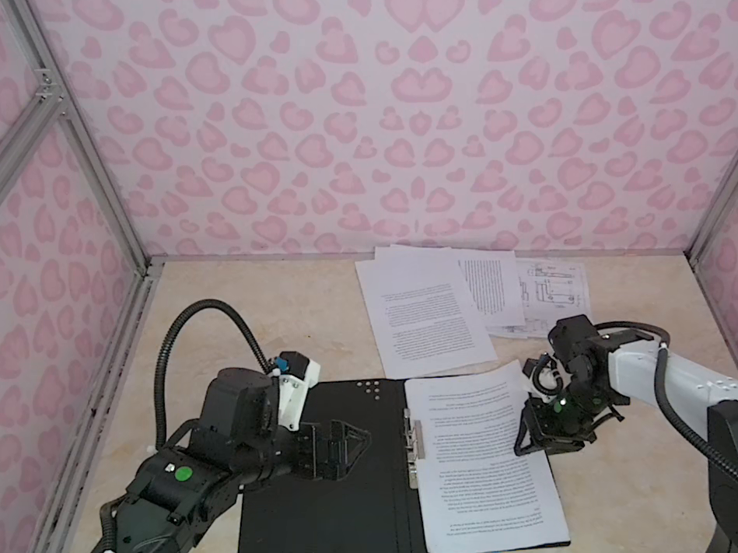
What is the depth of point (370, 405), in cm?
100.6
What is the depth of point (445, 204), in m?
1.168
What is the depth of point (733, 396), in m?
0.539
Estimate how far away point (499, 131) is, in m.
1.051
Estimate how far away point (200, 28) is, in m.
0.909
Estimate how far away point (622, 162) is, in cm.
109.6
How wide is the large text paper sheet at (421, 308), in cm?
22.0
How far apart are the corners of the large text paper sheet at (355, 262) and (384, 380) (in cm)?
28.4
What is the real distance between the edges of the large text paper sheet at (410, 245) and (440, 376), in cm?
31.9
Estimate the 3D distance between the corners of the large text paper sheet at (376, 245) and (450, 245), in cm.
15.8
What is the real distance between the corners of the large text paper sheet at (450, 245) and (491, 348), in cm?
26.6
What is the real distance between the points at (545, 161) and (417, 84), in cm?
28.8
